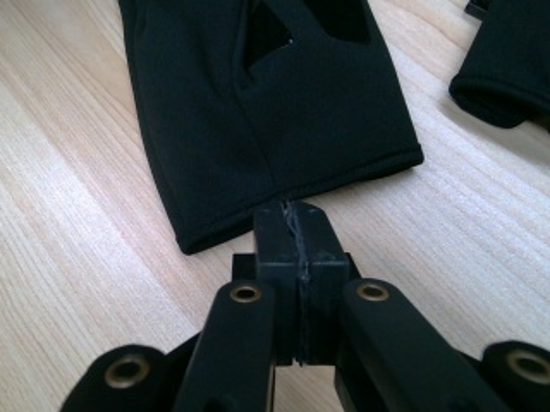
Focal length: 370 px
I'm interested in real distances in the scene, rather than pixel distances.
The spot at pixel (128,213) from the spot at pixel (33,261), distance?

4.3 cm

Ranking the spot at pixel (207,81) and the spot at pixel (270,239) by distance from the camera, which comes out farther?

the spot at pixel (207,81)

How far away from the viewer does the spot at pixel (4,359) sit?

13.4 cm

